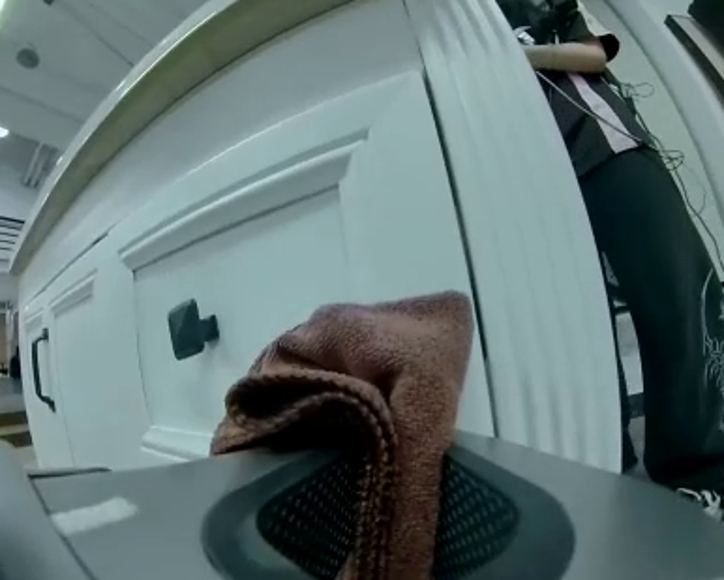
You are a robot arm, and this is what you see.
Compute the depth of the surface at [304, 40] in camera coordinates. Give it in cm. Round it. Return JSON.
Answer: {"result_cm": 15}
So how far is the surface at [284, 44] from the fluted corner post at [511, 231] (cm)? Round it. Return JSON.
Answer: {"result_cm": 20}
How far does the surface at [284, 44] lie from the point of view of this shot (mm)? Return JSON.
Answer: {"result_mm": 162}
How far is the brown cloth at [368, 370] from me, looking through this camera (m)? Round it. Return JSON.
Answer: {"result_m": 0.09}
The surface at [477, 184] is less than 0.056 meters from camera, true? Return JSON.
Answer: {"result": false}
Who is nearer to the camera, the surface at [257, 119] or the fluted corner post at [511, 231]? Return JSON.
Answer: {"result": "fluted corner post at [511, 231]"}
